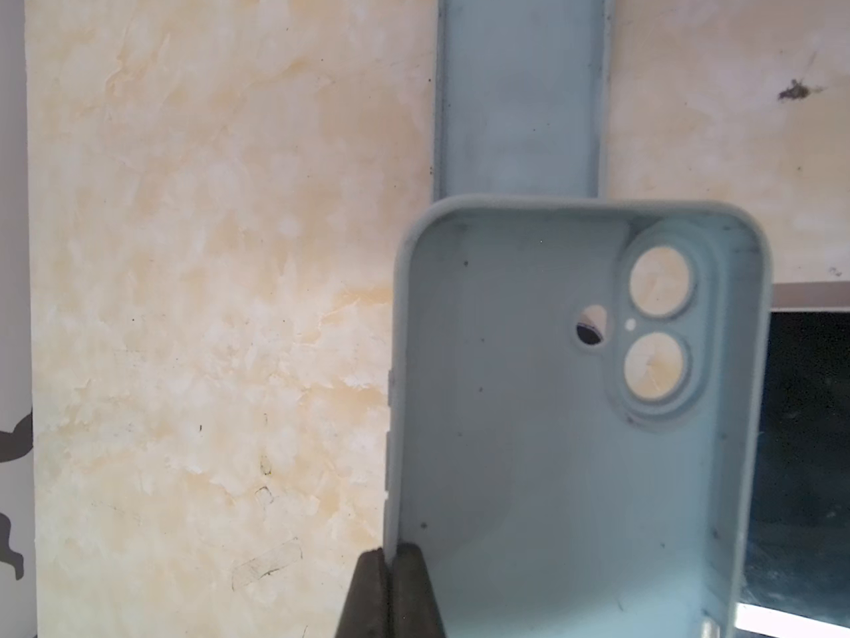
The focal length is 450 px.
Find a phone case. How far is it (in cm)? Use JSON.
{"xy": [570, 476], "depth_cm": 9.7}
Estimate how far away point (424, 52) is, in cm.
21.8
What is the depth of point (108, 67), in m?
0.343
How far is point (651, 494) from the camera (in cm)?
9.8
